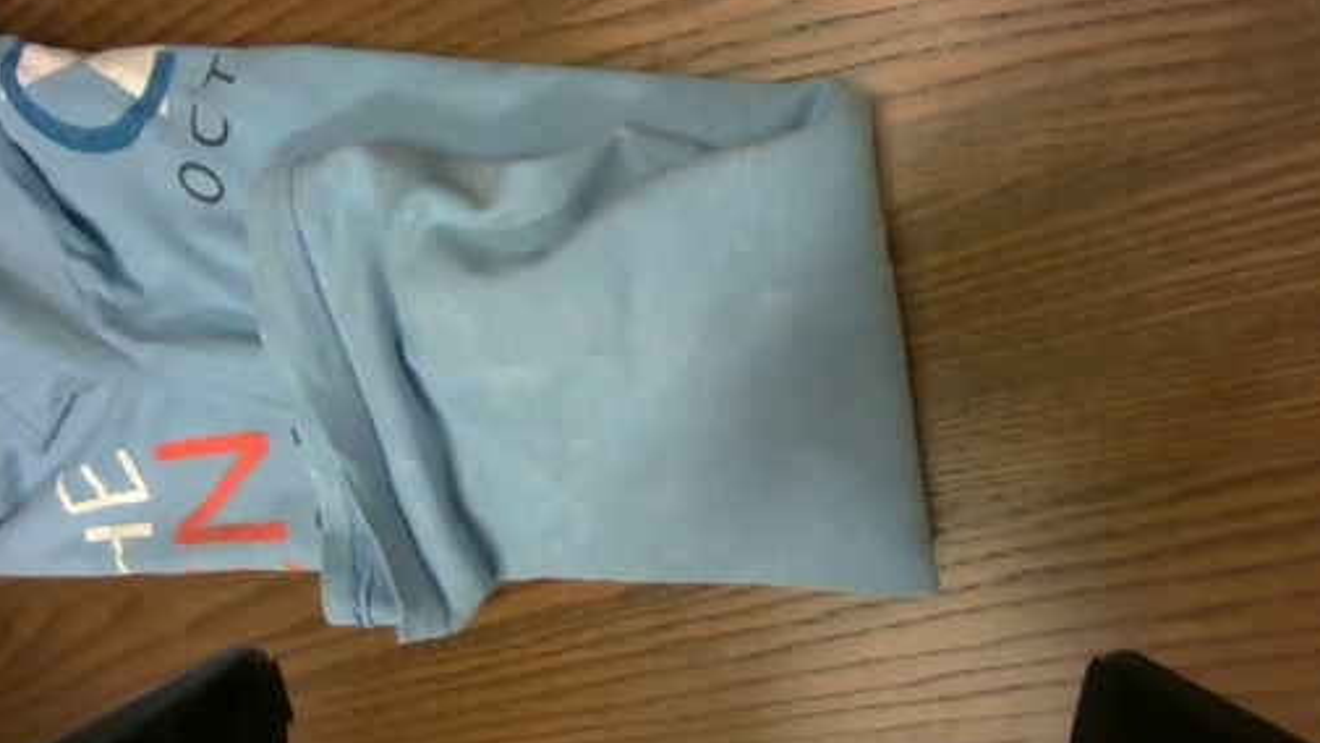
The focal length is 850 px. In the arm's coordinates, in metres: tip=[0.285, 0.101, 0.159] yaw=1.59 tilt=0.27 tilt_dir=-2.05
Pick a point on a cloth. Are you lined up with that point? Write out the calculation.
Cloth: at (416, 323)
Spot straight below the gripper: (808, 364)
Gap right in the image ≈ -0.112 m
Gap up in the image ≈ 0.006 m
Image right, in the arm's axes = (cos(yaw), sin(yaw)) = (cos(1.59), sin(1.59)) = (-0.019, 1.000)
Image up, in the arm's axes = (-sin(yaw), cos(yaw)) = (-1.000, -0.019)
Move = gap right × image right + gap up × image up = -0.112 × (-0.019, 1.000) + 0.006 × (-1.000, -0.019) = (-0.004, -0.112) m
New position = tip + move = (0.285, 0.101) + (-0.004, -0.112) = (0.281, -0.011) m
Distance to move = √((-0.004)² + (-0.112)²) = 0.112 m
Lined up (within 0.02 m)? 0.112 ≥ 0.02, so no
